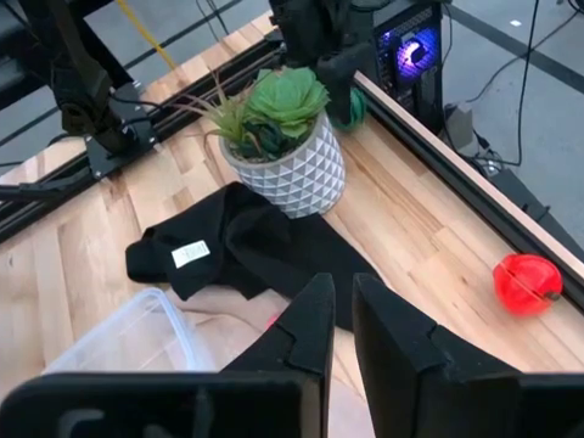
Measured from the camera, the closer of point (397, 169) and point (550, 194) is point (397, 169).
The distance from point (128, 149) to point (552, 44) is 178.4 cm.
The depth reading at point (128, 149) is 68.9 cm.
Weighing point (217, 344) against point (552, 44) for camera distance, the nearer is point (217, 344).
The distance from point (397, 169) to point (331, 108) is 12.4 cm.
